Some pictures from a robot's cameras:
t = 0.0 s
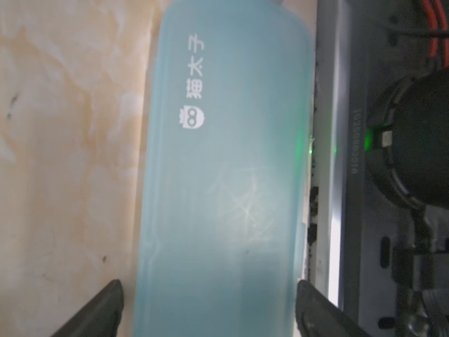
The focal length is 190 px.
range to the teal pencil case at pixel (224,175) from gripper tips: 5.3 centimetres.
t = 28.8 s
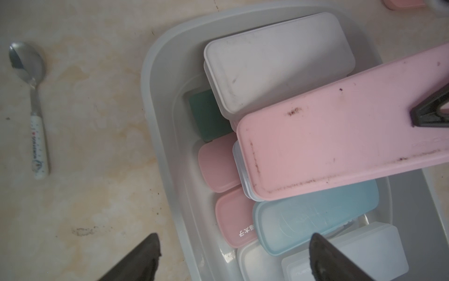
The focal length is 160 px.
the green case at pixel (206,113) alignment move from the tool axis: Left 3.5 centimetres; up 2.4 centimetres.
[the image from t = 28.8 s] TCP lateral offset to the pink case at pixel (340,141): Right 10.5 centimetres.
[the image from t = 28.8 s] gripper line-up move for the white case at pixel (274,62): Right 5.5 centimetres; up 8.8 centimetres.
